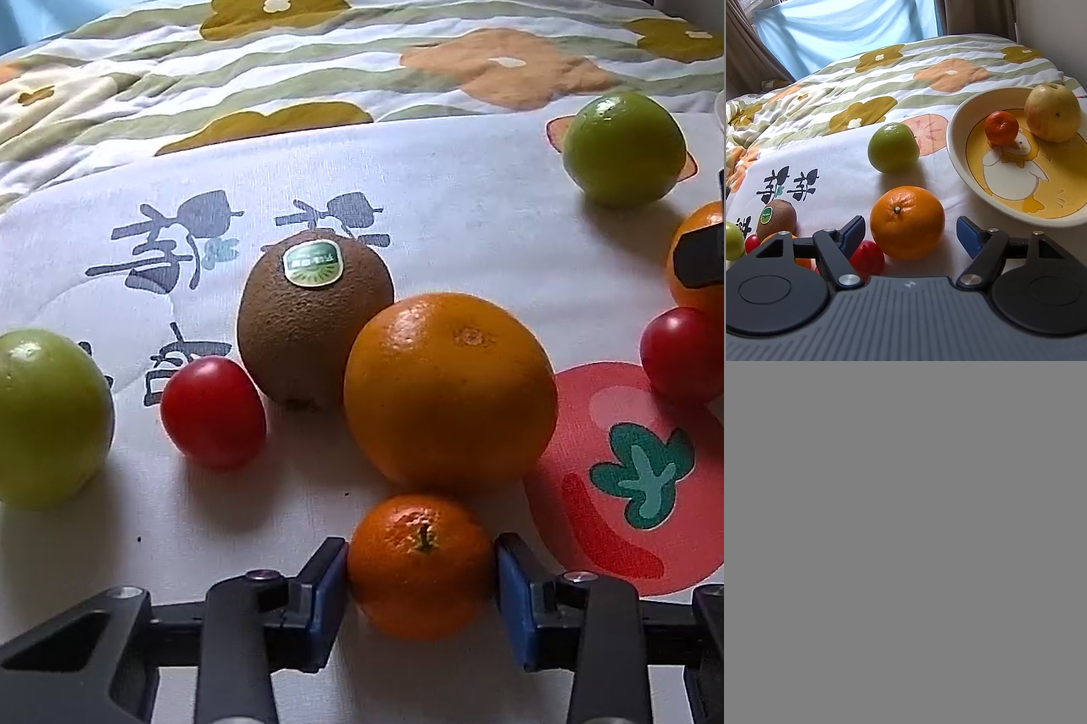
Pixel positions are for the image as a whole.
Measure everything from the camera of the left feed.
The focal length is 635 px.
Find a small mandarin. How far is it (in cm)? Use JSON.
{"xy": [422, 563], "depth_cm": 13.3}
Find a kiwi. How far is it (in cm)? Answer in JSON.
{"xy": [314, 317], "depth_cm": 18.2}
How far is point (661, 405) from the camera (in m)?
0.207
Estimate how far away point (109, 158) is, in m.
0.662
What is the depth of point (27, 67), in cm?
81.1
